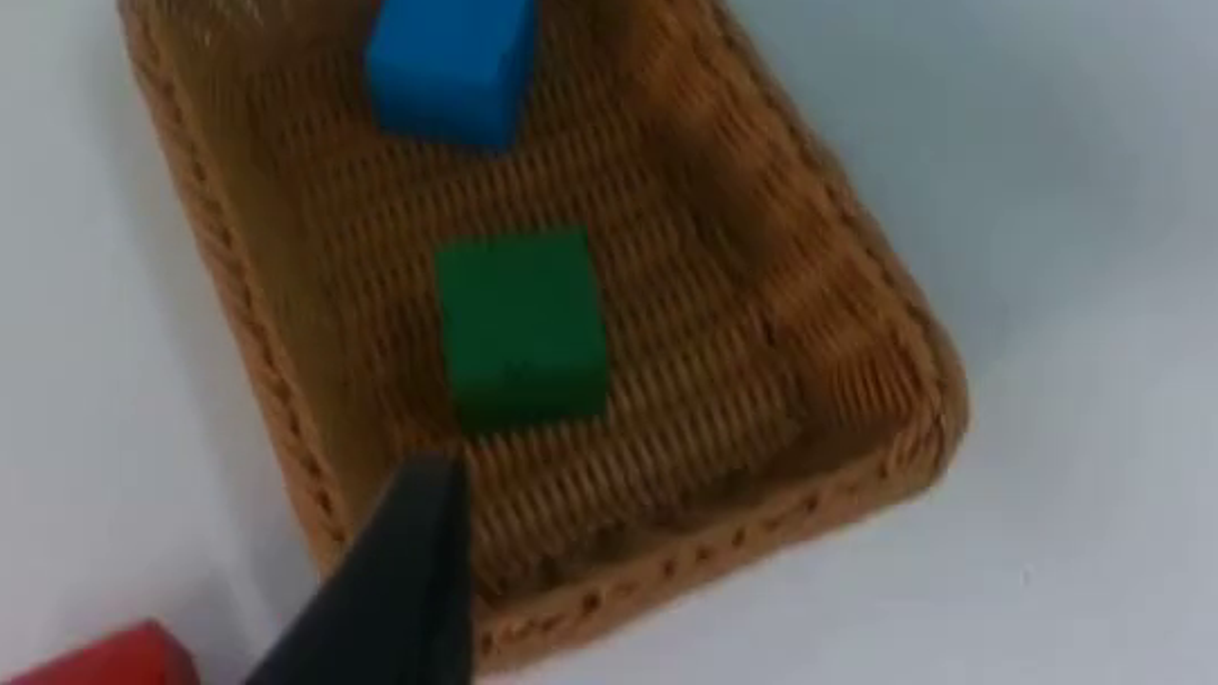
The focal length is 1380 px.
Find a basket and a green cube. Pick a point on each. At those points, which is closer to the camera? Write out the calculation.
Basket: at (791, 393), depth ≈ 46.3 cm
Green cube: at (525, 345), depth ≈ 41.9 cm
Compare the depths: 41.9 < 46.3
Closer: green cube
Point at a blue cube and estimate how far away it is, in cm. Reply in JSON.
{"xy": [455, 37], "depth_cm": 47.9}
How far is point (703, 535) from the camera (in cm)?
38.6
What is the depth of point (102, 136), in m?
0.54
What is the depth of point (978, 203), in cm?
51.1
